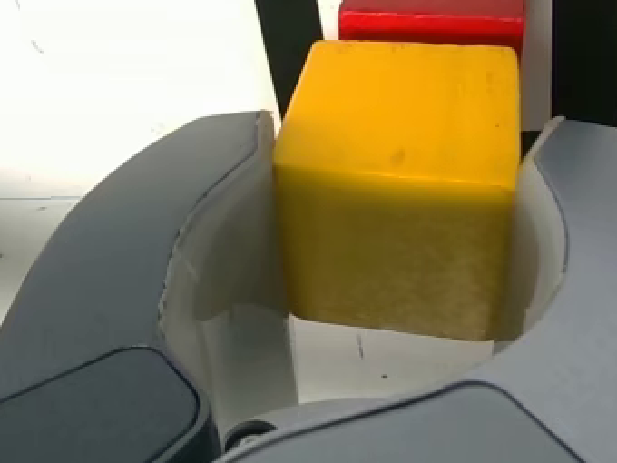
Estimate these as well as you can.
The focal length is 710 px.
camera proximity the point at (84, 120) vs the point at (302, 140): the point at (302, 140)
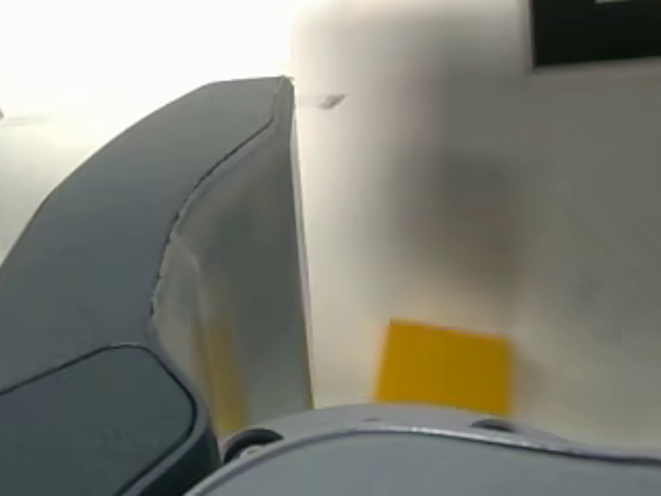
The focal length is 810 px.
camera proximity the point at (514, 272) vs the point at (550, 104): the point at (550, 104)
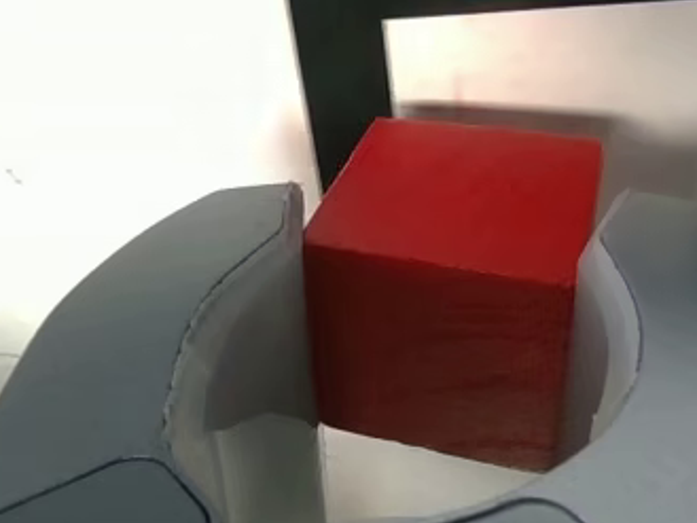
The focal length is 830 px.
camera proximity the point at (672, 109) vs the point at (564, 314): the point at (564, 314)
